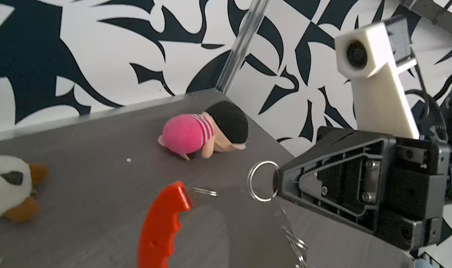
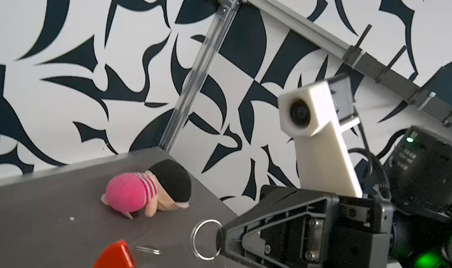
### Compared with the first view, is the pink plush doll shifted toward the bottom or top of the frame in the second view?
bottom

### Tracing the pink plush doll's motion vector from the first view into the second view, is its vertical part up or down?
down

